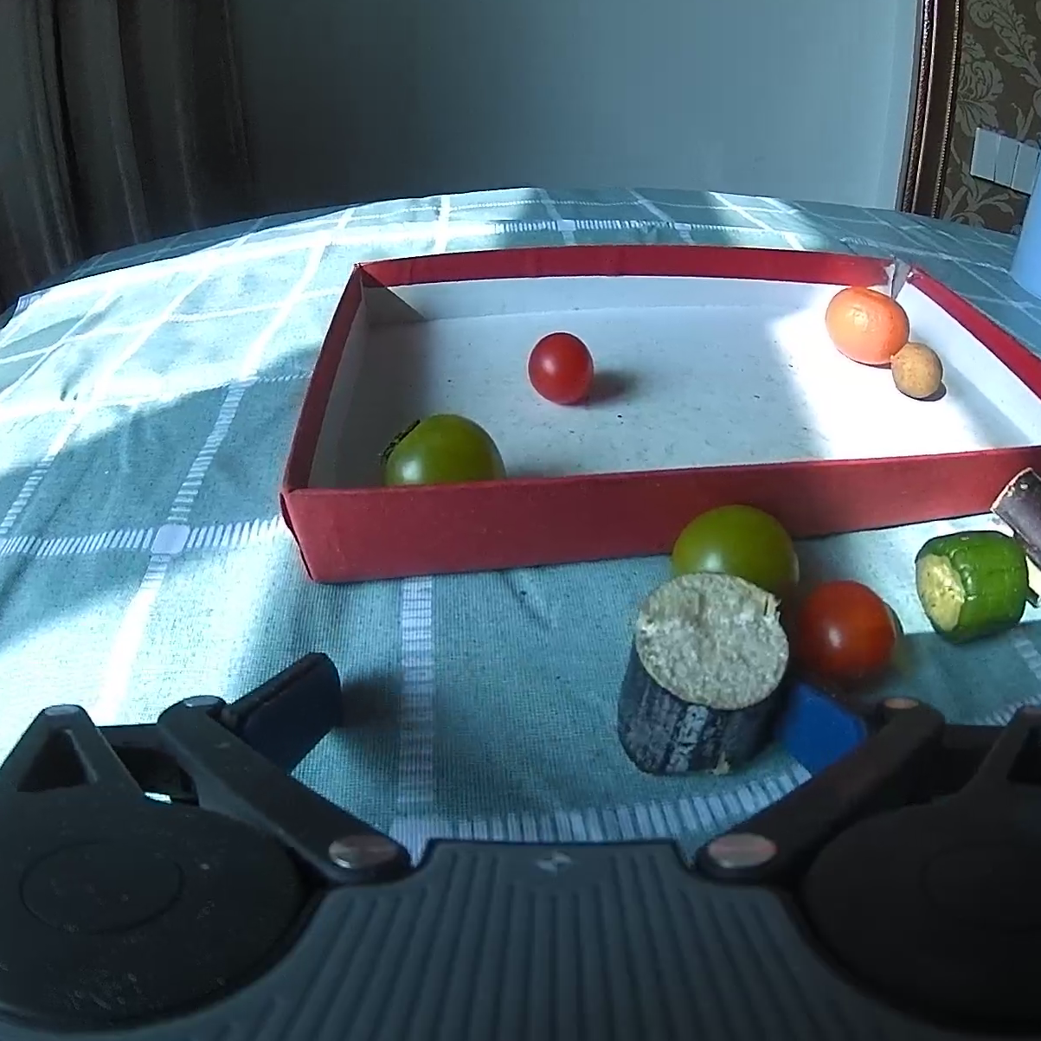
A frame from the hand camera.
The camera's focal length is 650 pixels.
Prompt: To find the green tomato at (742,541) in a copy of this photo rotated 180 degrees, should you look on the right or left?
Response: left

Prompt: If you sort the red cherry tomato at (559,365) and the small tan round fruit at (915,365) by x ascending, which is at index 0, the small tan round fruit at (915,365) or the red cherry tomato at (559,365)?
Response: the red cherry tomato

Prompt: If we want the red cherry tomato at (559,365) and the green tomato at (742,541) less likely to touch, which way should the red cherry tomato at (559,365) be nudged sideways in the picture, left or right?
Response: left

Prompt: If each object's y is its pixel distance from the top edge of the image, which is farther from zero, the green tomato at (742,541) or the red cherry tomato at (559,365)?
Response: the green tomato

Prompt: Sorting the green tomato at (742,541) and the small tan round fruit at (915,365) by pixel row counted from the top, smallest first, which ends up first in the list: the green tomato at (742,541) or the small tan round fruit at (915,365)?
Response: the small tan round fruit

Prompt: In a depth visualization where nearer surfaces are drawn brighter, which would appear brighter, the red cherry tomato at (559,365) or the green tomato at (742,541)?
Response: the green tomato

